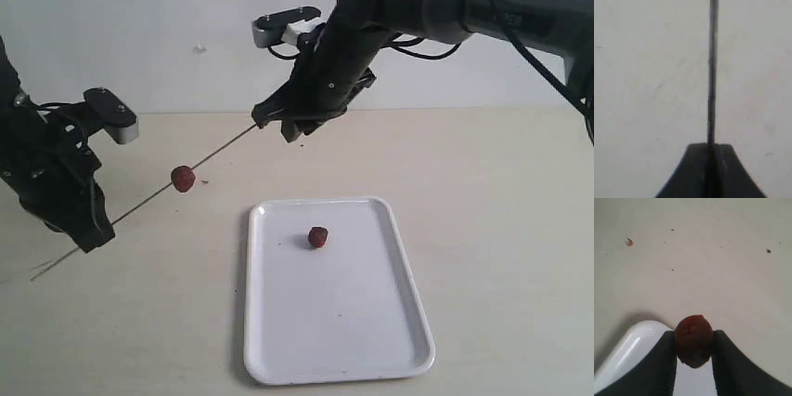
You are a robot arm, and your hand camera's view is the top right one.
Give me the range from the camera to the skewer located at (711, 35). Round it. Reply in plain English.

Its depth is about 21 centimeters.

Give me the range from the camera to the spot at (648, 160). Round it. Reply in plain English.

Its depth is about 22 centimeters.

Give me the range from the camera to the spot at (646, 29). Round it. Reply in plain English.

Its depth is about 21 centimeters.

Give me the range from the camera to the spot at (672, 137). Round it. Reply in plain English.

Its depth is about 22 centimeters.

Give me the range from the camera to the spot at (785, 70). Round it. Reply in plain English.

Its depth is about 21 centimeters.

Give me the range from the camera to the spot at (659, 7). Round it. Reply in plain English.

Its depth is about 21 centimeters.

Estimate how far from the lens the spot at (648, 91) is. Round it. Reply in plain English.

Roughly 22 centimeters from the viewpoint.

